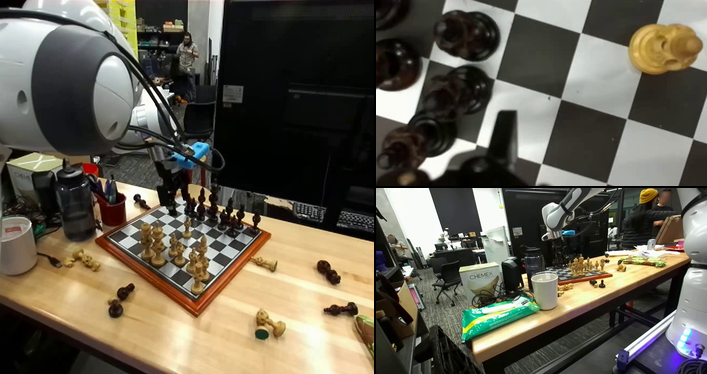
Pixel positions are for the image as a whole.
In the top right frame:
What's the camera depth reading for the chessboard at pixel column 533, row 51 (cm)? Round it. Approximately 23 centimetres.
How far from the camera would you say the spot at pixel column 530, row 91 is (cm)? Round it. Approximately 23 centimetres.
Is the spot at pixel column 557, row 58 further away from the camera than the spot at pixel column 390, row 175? Yes.
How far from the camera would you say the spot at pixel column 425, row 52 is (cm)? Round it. Approximately 23 centimetres.
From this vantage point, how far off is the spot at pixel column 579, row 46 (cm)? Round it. Approximately 23 centimetres.
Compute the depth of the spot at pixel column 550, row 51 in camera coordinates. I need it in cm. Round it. Approximately 23 centimetres.
